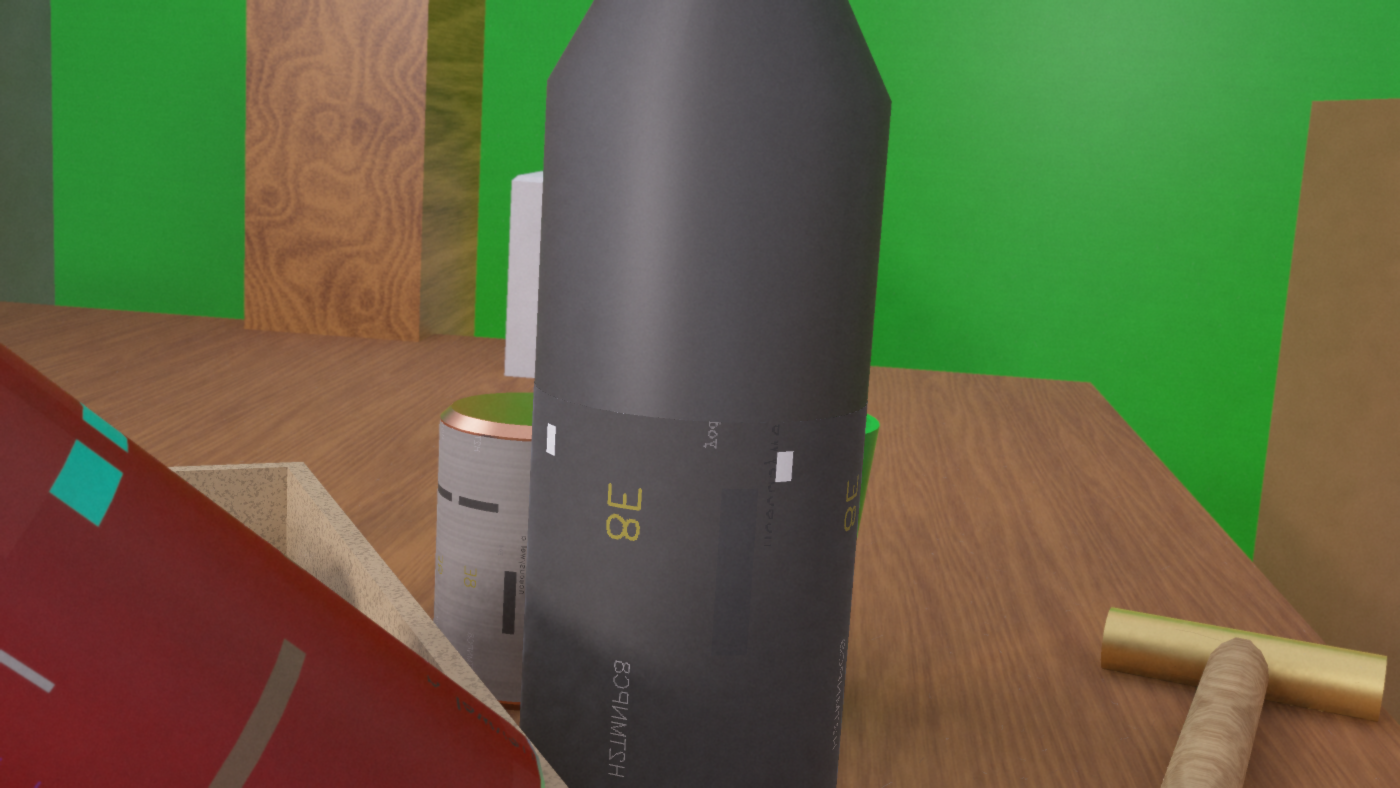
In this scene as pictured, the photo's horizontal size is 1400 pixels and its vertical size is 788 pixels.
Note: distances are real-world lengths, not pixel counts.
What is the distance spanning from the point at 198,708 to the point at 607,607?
19.1 cm

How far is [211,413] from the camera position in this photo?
3.536 ft

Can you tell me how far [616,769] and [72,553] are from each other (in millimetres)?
218

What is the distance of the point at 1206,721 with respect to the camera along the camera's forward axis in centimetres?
55.3

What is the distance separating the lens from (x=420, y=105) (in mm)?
1399

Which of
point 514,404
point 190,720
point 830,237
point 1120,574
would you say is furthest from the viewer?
point 1120,574

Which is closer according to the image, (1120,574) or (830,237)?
(830,237)

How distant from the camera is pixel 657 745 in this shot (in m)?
0.386

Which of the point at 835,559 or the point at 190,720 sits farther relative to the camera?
the point at 835,559

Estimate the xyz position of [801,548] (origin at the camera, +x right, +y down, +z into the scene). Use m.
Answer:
(0.025, 0.038, 0.386)

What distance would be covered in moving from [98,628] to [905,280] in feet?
7.951

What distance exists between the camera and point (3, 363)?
203 millimetres

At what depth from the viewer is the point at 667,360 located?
0.369m

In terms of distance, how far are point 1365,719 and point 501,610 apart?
1.153ft

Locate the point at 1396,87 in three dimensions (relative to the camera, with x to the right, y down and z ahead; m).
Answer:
(1.016, -0.447, 2.278)

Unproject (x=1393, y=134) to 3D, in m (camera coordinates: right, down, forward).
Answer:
(0.523, -0.196, 1.177)

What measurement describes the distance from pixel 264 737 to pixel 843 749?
395mm

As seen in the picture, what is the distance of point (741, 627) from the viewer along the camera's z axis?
0.382 m

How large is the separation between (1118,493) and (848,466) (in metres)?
0.654

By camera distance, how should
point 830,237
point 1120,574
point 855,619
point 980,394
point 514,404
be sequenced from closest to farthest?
point 830,237, point 514,404, point 855,619, point 1120,574, point 980,394

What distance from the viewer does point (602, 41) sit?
0.373 m

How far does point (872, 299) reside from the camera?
15.61 inches

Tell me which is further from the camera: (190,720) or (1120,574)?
(1120,574)
